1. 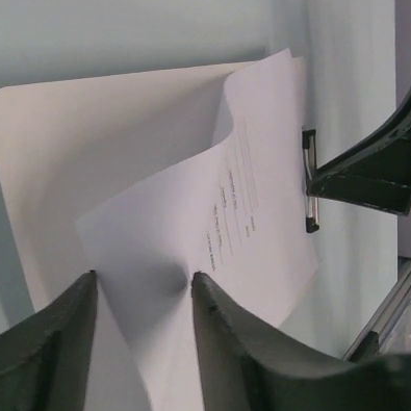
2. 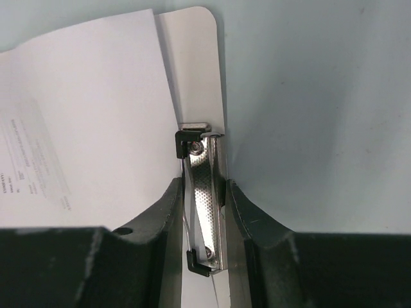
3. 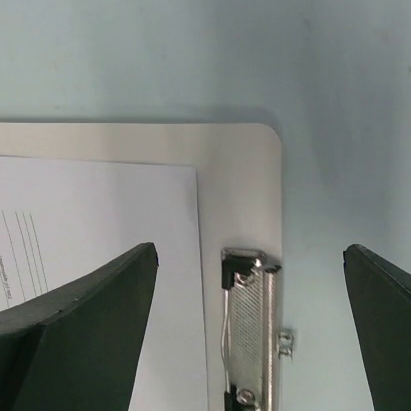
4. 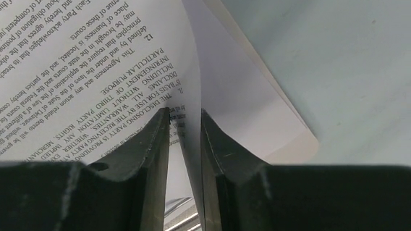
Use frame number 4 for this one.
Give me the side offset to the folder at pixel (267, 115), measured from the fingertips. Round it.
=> For the folder at pixel (267, 115): 5cm to the right.
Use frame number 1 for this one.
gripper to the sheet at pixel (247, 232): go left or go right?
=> Right, judging by the image.
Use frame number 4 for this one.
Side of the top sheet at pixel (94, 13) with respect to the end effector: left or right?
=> Left, judging by the image.
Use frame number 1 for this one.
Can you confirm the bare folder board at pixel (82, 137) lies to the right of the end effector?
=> no
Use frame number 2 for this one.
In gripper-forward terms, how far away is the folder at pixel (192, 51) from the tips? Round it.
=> Close to 5cm.
